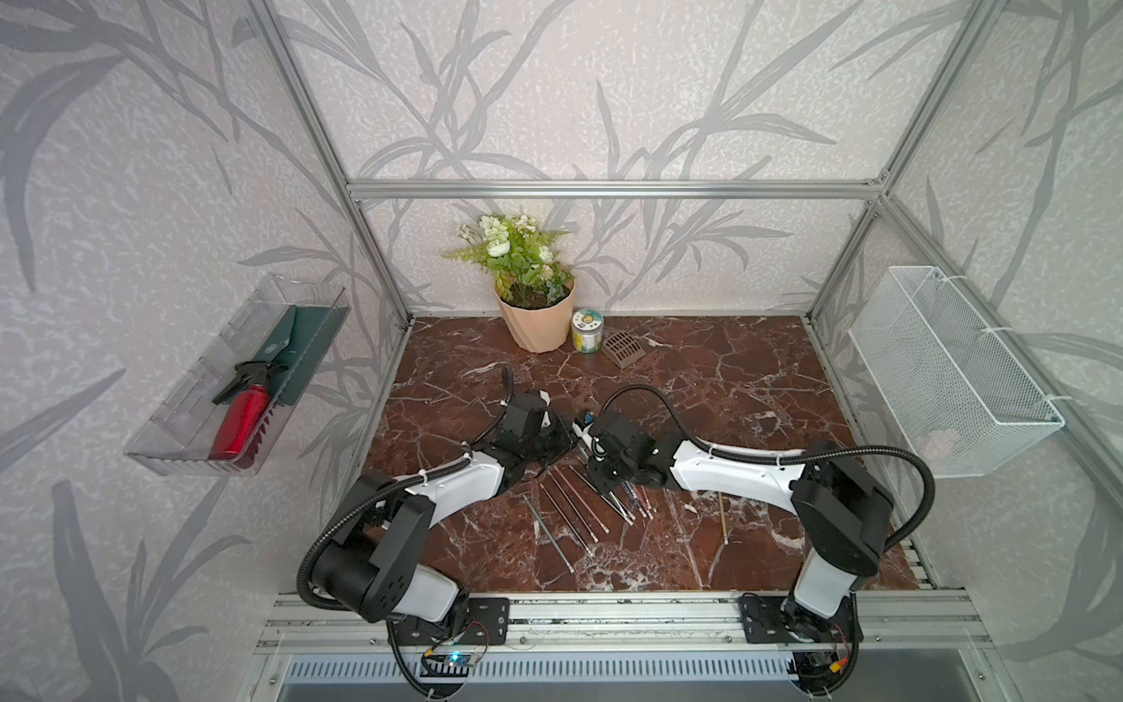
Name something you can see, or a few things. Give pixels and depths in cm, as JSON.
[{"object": "dark blue pencil", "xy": [564, 518], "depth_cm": 86.6}, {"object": "red striped pencil", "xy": [582, 501], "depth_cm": 88.7}, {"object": "blue striped pencil", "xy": [580, 519], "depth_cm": 86.5}, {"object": "terracotta pot with plant", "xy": [534, 292], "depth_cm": 105.9}, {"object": "aluminium base rail", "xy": [882, 619], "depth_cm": 76.4}, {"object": "brown slotted plastic piece", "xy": [623, 348], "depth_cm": 112.4}]
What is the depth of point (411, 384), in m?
1.087
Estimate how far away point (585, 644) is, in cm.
73.6
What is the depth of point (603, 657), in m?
0.725
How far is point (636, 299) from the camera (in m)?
1.239
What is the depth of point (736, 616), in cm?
77.0
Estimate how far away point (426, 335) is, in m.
1.188
